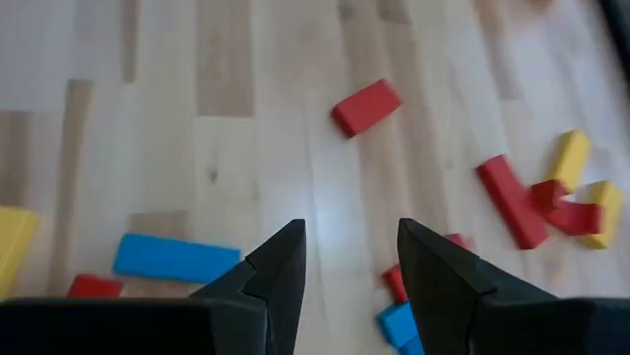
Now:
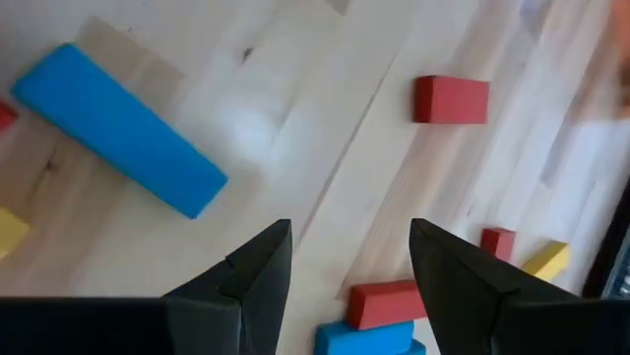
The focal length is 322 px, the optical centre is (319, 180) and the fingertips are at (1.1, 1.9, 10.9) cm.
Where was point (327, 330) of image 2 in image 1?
[382, 315]
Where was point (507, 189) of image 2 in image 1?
[473, 127]
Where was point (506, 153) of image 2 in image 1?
[447, 104]
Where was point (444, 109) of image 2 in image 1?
[362, 119]
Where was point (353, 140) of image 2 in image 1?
[313, 178]
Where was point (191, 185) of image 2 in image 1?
[218, 265]
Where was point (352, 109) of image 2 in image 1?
[299, 160]
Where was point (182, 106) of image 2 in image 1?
[193, 227]
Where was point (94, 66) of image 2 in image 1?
[141, 236]
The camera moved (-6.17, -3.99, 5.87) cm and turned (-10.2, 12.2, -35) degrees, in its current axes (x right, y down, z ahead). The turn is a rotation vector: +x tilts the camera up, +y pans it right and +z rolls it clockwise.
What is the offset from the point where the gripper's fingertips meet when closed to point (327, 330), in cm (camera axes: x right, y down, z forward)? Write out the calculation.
Same point in image 1: (382, 315)
Lens distortion: small
Without the rotation = (382, 315) rotated by (10.2, -12.2, 35) degrees = (248, 246)
Shift in y = 246 − 330 = -84 px
Pixels from centre = 246 − 180 = 66 px
Depth = (focal length × move down − pixels from centre × move ahead) ÷ shift = (322 × (-3.99) − 66 × 5.87) ÷ (-84) = (-1284.78 − 387.42) ÷ (-84) = -1672.2 ÷ (-84) = 19.9 cm
Right of the camera = (x − centre x) × depth ÷ focal length = (327 − 319) × 19.9 ÷ 322 = 0.5 cm
Down from the camera = (y − centre y) × depth ÷ focal length = (330 − 180) × 19.9 ÷ 322 = 9.3 cm
Offset = (right, down, depth) − fingertips = (0.5, 9.3, 19.9) − (1.1, 1.9, 10.9) = (-0.6, 7.4, 9.0) cm
Would the fingertips close on that exact spot? no
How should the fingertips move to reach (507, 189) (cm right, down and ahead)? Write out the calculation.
Same point in image 1: (473, 127)
Lens distortion: small
Without the rotation = (473, 127) rotated by (10.2, -12.2, 35) degrees = (420, 150)
Shift in x = 420 − 507 = -87 px
Pixels from centre = 420 − 319 = 101 px
Depth = (focal length × move right − pixels from centre × move ahead) ÷ shift = (322 × (-6.17) − 101 × 5.87) ÷ (-87) = (-1986.74 − 592.87) ÷ (-87) = -2579.61 ÷ (-87) = 29.7 cm
Right of the camera ≈ 17.5 cm
Down from the camera ≈ 0.9 cm
Offset = (right, down, depth) − fingertips = (17.5, 0.9, 29.7) − (1.1, 1.9, 10.9) = (16.4, -1.0, 18.8) cm
Would the fingertips close on that exact spot? no
